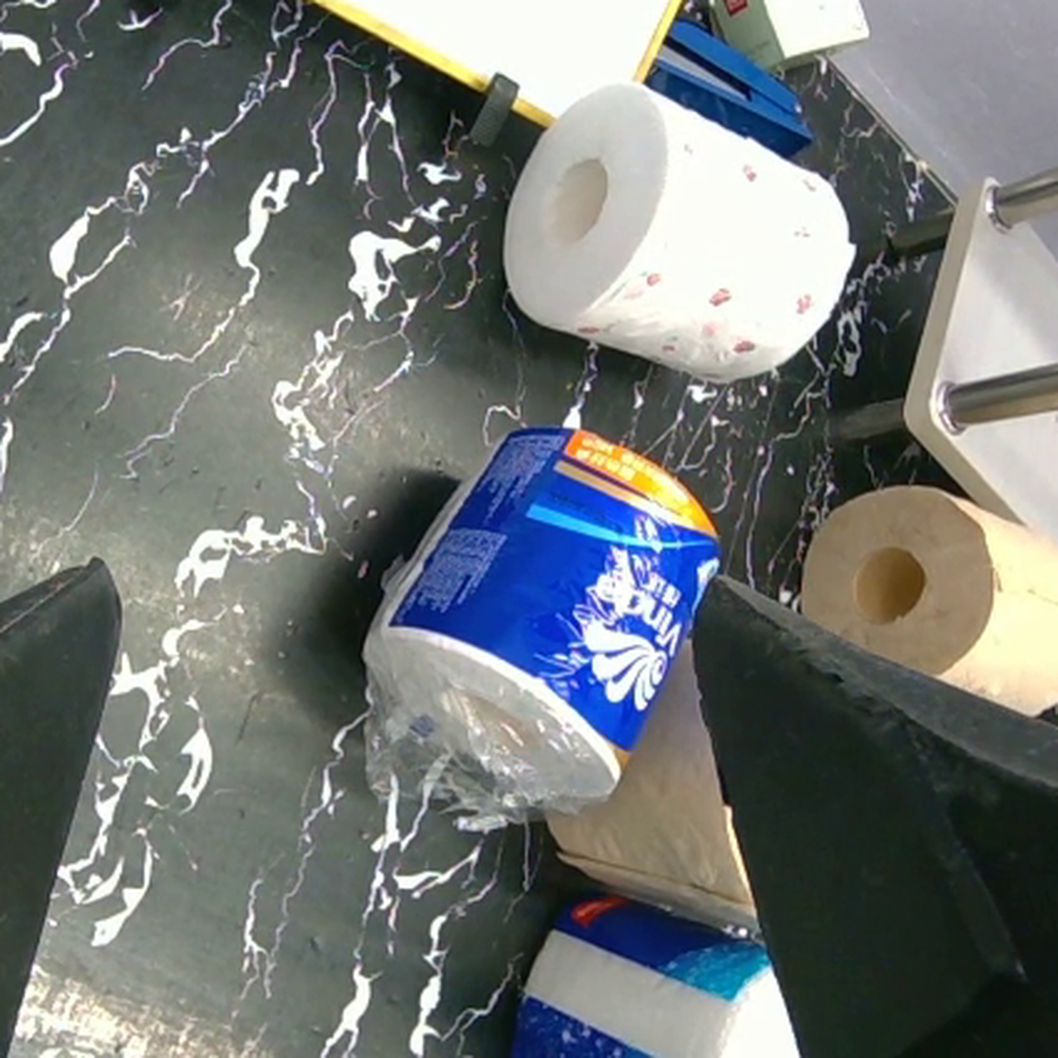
Q: In this wrist-camera shot, is the tan roll at x=922, y=578 to the right or the left of the white roll at x=668, y=242?
A. left
B. right
A: B
Q: Quick one: the white roll at x=668, y=242 narrower than 0.042 m?
A. Yes
B. No
A: B
Q: For moving the white roll at x=668, y=242 to the tan roll at x=922, y=578, state the direction in the image: up or down.
A. down
B. up
A: A
